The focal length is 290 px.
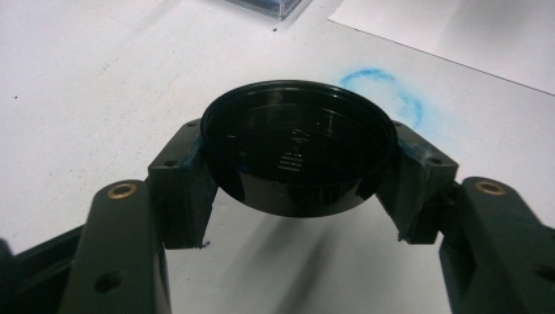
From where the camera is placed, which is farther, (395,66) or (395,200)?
(395,66)

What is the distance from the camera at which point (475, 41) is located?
17.0 centimetres

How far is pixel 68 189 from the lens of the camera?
14.4 centimetres

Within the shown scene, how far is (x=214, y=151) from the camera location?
8.1 centimetres

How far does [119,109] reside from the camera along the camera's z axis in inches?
6.50

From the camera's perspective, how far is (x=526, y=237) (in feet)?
0.183

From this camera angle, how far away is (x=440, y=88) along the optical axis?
0.156 metres

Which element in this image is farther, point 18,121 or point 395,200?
point 18,121

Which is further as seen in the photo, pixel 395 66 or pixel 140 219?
pixel 395 66

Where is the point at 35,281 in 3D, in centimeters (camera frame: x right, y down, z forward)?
(-4.9, 2.5, 5.7)

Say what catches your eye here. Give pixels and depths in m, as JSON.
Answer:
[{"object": "round black cap", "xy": [297, 148], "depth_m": 0.099}]

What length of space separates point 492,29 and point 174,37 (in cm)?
20.2

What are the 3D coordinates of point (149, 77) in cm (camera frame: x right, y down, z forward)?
(-7.9, -4.9, 17.5)

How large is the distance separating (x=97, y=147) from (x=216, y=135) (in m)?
0.099

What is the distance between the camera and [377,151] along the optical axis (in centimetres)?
9.3

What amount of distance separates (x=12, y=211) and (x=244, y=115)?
0.134m

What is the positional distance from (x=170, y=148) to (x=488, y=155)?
0.144 meters

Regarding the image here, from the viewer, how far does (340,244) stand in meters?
0.123
